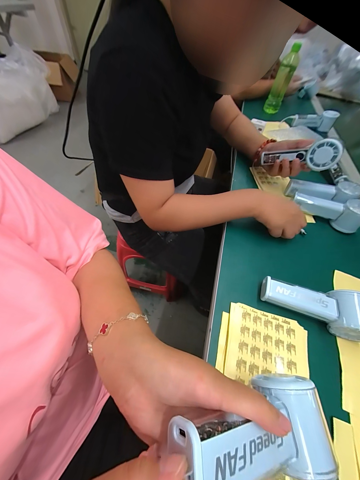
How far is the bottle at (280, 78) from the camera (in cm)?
70.0
